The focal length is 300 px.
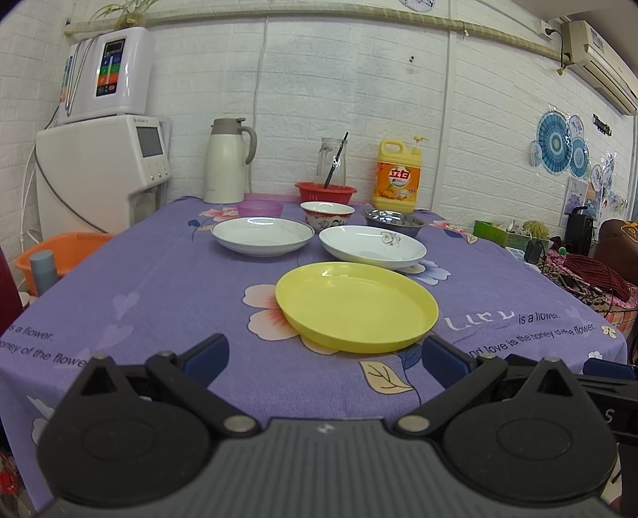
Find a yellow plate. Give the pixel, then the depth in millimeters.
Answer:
[355,305], 343 millimeters

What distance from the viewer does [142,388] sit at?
77 mm

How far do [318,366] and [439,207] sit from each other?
1000 mm

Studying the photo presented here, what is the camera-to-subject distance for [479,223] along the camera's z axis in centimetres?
110.4

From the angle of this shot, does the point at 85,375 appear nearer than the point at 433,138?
Yes

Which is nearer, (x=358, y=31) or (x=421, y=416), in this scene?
(x=421, y=416)

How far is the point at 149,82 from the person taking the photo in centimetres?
74.3

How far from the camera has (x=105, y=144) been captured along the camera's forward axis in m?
0.597

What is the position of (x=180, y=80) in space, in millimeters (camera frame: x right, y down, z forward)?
(-507, -625, 768)

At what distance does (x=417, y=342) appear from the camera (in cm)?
28.0

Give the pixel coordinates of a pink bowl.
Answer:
(259, 207)

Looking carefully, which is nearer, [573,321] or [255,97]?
[573,321]

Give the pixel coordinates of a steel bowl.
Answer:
(393, 222)

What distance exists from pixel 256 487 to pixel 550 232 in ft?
5.497

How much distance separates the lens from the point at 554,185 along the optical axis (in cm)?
113.2

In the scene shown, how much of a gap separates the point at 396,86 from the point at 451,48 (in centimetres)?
30.8

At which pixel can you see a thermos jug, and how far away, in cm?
(227, 160), 78.5 cm

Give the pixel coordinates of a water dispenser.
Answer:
(99, 171)

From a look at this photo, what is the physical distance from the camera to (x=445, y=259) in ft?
1.796

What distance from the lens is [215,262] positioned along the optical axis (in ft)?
1.374

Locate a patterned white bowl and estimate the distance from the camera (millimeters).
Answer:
(327, 213), 570 millimeters

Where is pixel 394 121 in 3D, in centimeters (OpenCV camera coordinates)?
(22.6, -50.5, 94.2)

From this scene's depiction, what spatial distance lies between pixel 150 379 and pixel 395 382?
194mm
